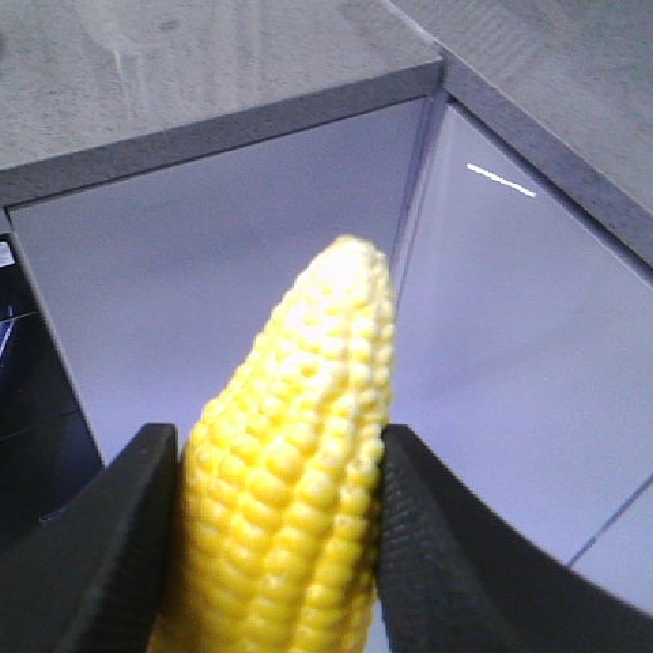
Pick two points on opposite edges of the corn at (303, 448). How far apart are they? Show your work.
Physical span ≈ 3.1 cm
Edge pixels: (190, 439), (381, 455)
Span in the image = √((381 − 190)² + (455 − 439)²) = 192 px
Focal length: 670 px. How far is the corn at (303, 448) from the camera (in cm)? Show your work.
Depth = focal length × physical span / span in the image = 670 × 3.1 / 192 = 10.8 cm
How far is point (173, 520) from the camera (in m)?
0.108
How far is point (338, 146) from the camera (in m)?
0.745
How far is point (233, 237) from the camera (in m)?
0.747
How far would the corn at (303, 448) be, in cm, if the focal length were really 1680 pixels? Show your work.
Depth = focal length × physical span / span in the image = 1680 × 3.1 / 192 = 27.1 cm
